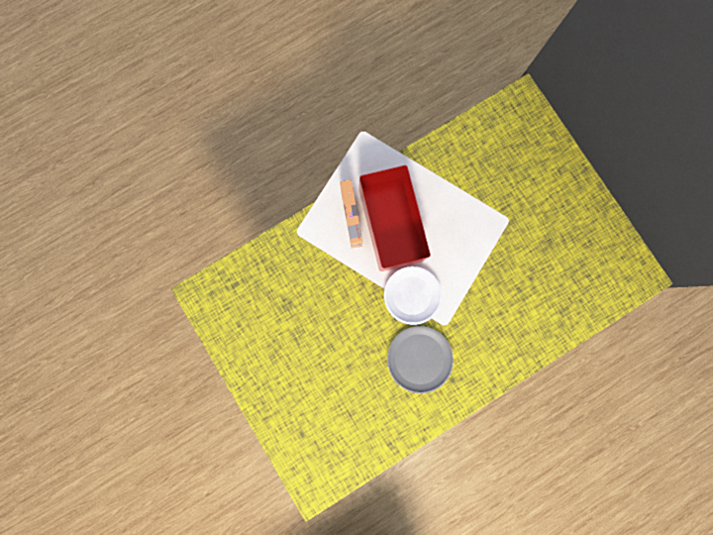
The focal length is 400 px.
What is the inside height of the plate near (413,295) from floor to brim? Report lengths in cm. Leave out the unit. 1.5
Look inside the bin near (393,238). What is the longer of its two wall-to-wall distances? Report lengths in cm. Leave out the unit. 21.7
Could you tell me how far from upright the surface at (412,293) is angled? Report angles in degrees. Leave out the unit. 90
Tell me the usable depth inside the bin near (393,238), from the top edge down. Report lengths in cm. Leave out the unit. 9.3
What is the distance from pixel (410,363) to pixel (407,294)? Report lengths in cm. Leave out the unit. 16.5
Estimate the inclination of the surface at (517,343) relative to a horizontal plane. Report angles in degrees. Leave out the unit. 0
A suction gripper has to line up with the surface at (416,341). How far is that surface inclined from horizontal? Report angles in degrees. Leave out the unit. 0
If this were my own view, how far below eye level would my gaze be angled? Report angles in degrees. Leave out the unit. 85
